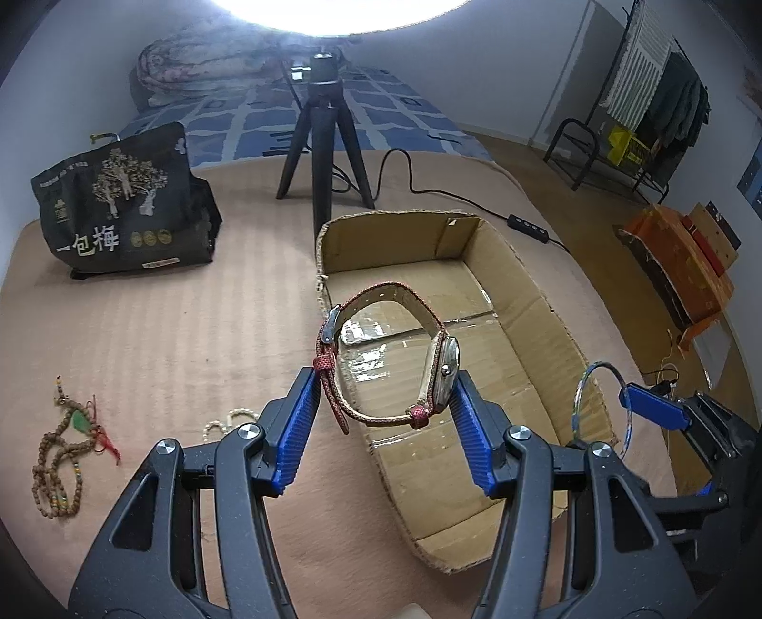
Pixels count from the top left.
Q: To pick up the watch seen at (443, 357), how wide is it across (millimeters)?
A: 53 millimeters.
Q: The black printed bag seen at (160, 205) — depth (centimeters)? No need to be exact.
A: 20 centimeters.
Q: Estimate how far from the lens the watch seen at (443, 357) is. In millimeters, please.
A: 109 millimeters.
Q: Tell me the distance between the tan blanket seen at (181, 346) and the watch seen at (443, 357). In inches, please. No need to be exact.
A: 9 inches.
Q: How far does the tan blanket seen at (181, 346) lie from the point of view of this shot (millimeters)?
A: 209 millimeters.
